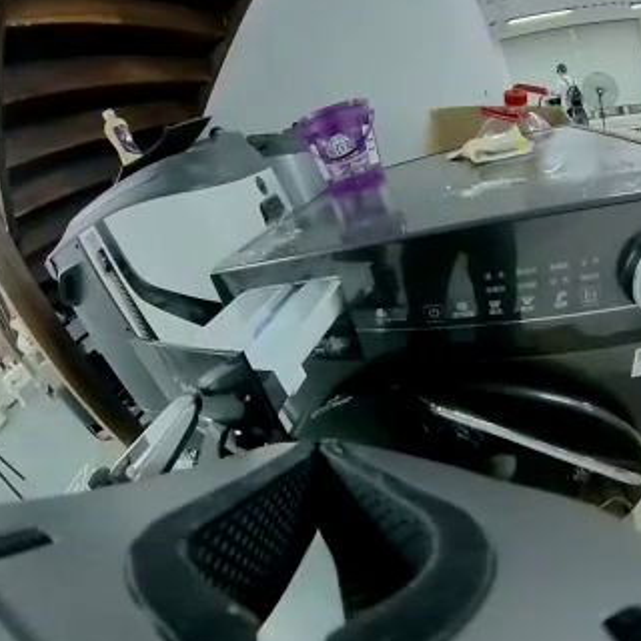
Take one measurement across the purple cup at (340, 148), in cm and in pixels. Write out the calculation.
Actual size ≈ 13.3 cm
Edges: (318, 160), (374, 132)
Size in the image = √((374 - 318)² + (160 - 132)²) = 63 px
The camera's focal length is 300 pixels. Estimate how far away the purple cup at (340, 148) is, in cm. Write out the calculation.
Depth = focal length × actual size / size in the image = 300 × 13.3 / 63 = 63.3 cm
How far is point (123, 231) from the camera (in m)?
0.595
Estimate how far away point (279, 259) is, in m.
0.332
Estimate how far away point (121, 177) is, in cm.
65.5
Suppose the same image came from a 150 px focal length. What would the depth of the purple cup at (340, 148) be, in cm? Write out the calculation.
Depth = focal length × actual size / size in the image = 150 × 13.3 / 63 = 31.7 cm
